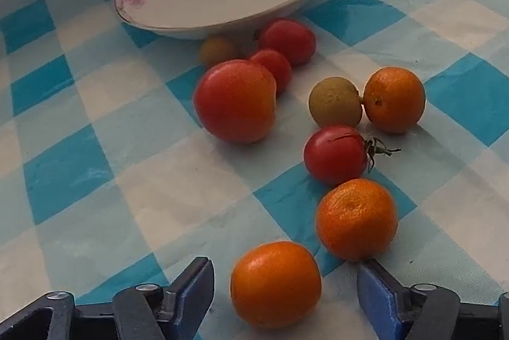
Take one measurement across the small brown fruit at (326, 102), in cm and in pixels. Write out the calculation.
Real size ≈ 2.6 cm
Edges: (308, 102), (361, 102)
Size in the image = 361 - 308 = 53 px
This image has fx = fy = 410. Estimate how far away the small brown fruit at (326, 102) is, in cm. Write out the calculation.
Distance from the camera = focal length · real size / size in the image = 410 · 2.6 / 53 = 20.1 cm
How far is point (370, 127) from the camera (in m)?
0.215
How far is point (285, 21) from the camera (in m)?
0.242
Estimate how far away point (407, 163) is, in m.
0.198
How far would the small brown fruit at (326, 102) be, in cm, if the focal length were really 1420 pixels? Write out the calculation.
Distance from the camera = focal length · real size / size in the image = 1420 · 2.6 / 53 = 69.7 cm
